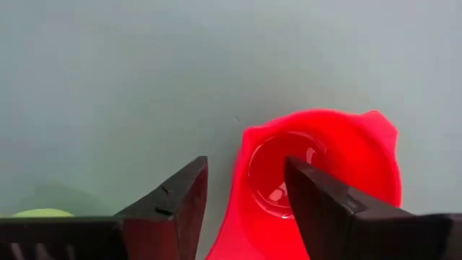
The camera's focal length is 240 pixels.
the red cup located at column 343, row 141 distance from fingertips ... 0.064 m
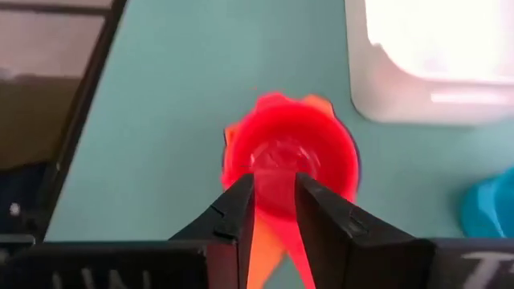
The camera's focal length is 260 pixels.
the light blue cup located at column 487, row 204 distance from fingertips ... 0.149 m
